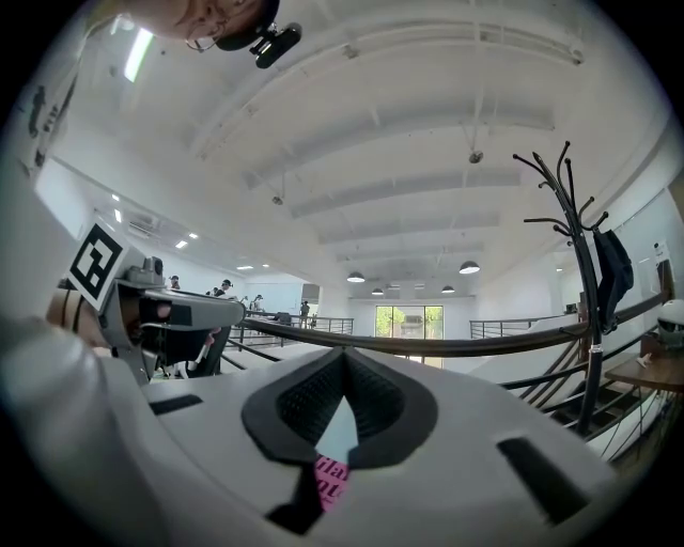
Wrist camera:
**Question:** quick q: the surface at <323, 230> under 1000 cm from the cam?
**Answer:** yep

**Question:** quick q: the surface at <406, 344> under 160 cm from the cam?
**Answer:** yep

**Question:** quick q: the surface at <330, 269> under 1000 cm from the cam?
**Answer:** yep

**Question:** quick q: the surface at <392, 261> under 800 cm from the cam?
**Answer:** yep

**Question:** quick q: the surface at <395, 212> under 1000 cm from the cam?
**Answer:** yep

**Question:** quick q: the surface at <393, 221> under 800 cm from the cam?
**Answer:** yep

